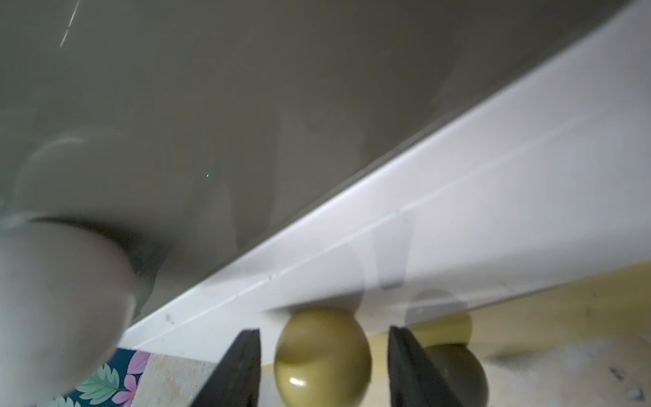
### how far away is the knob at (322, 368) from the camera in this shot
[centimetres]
approximately 8.9 centimetres

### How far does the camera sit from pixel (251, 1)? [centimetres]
approximately 3.1 centimetres

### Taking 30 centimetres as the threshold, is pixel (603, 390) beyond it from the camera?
no

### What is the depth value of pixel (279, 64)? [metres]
approximately 0.036 metres

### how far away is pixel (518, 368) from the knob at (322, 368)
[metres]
approximately 0.116 metres

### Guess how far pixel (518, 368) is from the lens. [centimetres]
approximately 15.9 centimetres

